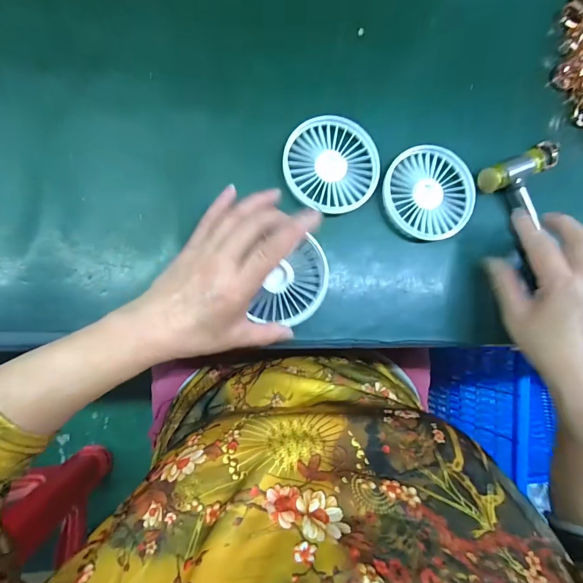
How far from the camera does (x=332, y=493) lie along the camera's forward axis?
20.7cm

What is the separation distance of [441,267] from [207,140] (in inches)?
9.87

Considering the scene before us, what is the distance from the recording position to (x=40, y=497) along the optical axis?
68.2 centimetres

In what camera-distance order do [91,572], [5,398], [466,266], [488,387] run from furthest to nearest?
[488,387] > [466,266] > [5,398] > [91,572]

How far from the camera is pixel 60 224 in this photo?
296 millimetres

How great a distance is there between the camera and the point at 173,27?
32.4cm

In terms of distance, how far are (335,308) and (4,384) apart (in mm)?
256

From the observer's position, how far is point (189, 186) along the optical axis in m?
0.316

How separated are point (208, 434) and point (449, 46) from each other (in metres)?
0.424

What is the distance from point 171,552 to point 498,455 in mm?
827

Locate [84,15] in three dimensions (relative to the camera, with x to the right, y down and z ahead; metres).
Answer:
(-0.181, -0.241, 0.314)

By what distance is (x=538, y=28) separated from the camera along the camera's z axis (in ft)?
1.251

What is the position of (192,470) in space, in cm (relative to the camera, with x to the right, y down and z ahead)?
(-6.3, 11.4, 22.0)

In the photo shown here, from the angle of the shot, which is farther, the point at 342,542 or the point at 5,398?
the point at 5,398

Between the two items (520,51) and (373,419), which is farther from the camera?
(520,51)

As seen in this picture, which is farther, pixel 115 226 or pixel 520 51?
pixel 520 51

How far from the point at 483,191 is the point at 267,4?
27.1cm

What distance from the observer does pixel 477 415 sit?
0.858 m

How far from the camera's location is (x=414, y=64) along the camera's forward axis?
0.360m

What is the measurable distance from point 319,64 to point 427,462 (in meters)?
0.355

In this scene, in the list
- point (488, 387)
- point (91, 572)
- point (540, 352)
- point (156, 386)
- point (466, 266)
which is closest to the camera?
point (91, 572)

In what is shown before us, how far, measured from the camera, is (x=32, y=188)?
294 mm

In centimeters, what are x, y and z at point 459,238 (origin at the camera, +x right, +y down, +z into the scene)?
(16.2, -5.0, 35.0)
